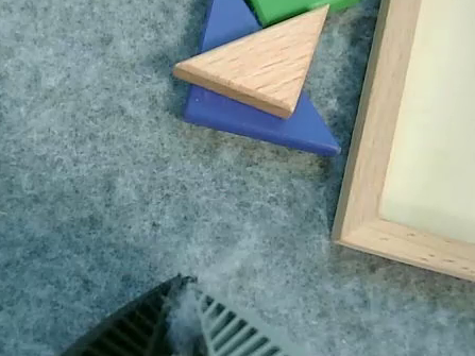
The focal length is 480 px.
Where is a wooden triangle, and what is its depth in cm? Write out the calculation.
Pixel: (259, 64)
Edges: (248, 35), (280, 116)
Size in the image = √((280 - 248)² + (116 - 35)²) = 87 px
Actual size ≈ 2.4 cm
Depth = focal length · actual size / size in the image = 480 · 2.4 / 87 = 13.2 cm
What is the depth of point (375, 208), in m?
0.138
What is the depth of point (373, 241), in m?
0.136
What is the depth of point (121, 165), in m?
0.142
